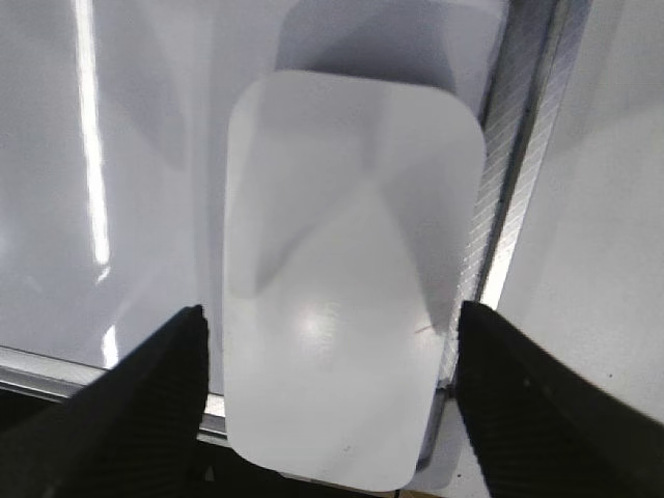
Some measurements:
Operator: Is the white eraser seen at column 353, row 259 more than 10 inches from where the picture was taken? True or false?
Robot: false
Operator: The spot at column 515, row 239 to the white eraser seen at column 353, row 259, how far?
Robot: Roughly 2 inches.
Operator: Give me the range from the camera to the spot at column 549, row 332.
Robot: 7 inches from the camera.
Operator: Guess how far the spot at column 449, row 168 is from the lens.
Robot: It's 5 inches away.
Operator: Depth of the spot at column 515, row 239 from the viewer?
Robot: Looks like 6 inches.
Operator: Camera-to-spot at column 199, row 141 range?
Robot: Around 6 inches.
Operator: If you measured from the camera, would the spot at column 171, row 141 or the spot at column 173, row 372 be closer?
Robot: The closer one is the spot at column 173, row 372.
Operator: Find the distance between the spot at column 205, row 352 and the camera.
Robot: The spot at column 205, row 352 sits about 5 inches away.
